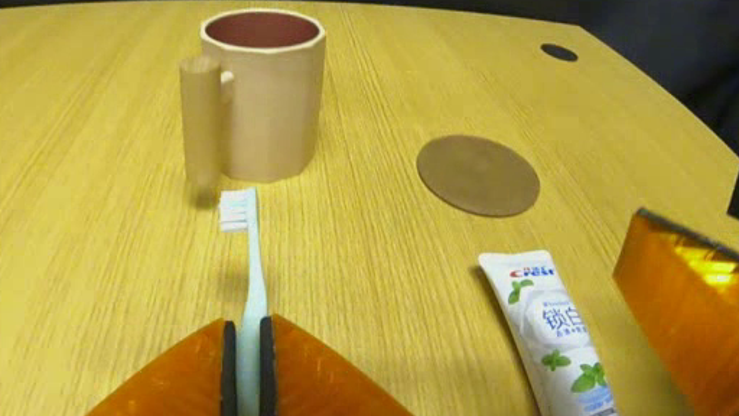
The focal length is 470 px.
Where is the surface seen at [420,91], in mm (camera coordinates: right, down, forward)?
(49, -115, 399)

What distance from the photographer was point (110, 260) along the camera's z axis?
21.3cm

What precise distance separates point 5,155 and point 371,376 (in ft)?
0.955

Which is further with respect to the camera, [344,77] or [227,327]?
[344,77]

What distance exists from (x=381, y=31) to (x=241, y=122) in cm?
32.0

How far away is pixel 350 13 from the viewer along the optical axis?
535 mm

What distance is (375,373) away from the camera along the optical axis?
19.9cm

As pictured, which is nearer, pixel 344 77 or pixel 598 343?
pixel 598 343

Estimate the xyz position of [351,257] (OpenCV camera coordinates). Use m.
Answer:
(-0.009, 0.030, 0.248)

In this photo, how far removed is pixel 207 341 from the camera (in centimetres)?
13.0

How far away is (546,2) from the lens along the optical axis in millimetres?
637

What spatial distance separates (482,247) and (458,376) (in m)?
0.092

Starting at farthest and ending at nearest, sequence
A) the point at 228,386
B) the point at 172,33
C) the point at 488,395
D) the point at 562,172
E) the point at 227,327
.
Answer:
the point at 172,33, the point at 562,172, the point at 488,395, the point at 227,327, the point at 228,386

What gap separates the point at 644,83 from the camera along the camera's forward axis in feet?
1.691

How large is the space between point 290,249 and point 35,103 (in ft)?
0.885

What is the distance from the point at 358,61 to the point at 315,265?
0.272 m

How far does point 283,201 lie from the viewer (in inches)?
10.74

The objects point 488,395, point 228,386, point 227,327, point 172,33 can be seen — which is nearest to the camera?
point 228,386

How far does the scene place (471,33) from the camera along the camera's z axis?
0.542 m

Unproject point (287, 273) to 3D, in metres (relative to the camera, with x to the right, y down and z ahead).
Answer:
(-0.040, 0.039, 0.233)

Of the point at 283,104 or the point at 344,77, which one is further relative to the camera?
the point at 344,77

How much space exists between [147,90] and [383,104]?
200 mm

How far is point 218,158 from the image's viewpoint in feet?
0.798
